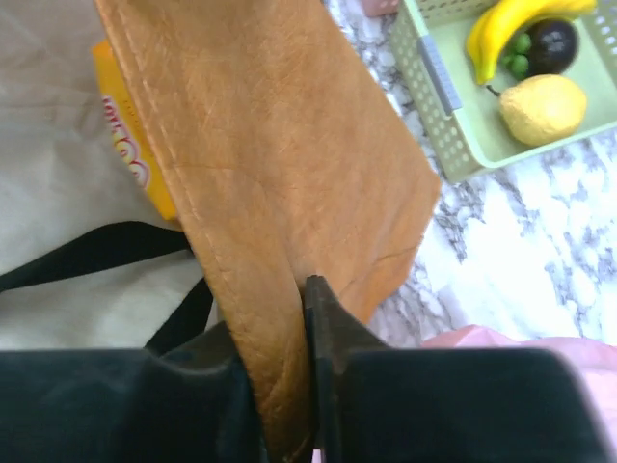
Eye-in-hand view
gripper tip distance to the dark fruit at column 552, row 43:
44.3 cm
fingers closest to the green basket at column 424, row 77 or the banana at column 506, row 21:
the green basket
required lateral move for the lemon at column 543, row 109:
right
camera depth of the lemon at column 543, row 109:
38.6 cm
